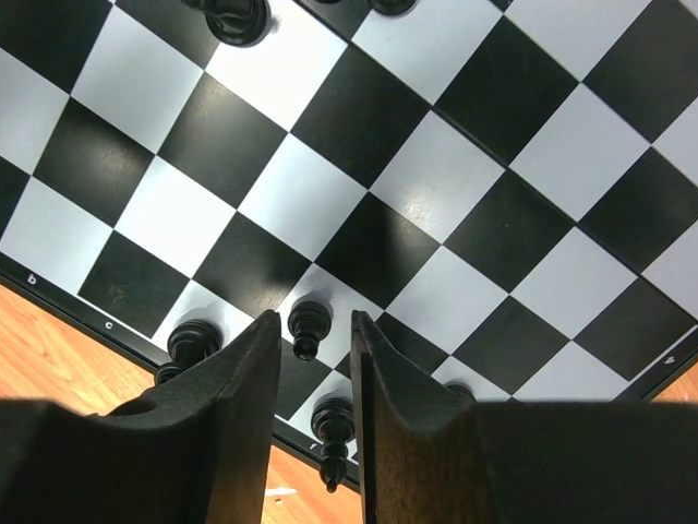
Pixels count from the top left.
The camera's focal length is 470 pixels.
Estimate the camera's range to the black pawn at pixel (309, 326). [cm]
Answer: About 16.8 centimeters.
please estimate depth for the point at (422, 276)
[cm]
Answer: 16.6 centimeters or so.
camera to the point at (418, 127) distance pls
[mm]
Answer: Roughly 148 millimeters.
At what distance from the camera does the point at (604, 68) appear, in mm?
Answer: I'd say 141 millimeters.
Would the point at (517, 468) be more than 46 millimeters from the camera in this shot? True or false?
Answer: false
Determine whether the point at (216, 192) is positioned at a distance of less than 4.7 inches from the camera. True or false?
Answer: false
